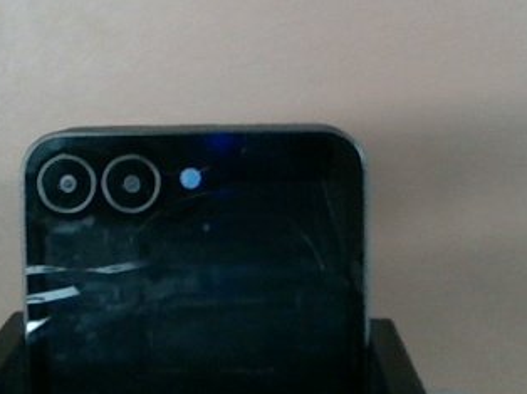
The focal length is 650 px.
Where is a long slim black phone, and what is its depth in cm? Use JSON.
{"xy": [197, 254], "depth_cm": 14.2}
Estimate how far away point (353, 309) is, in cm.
14.4
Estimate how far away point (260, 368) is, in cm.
14.4
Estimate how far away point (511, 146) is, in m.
0.244
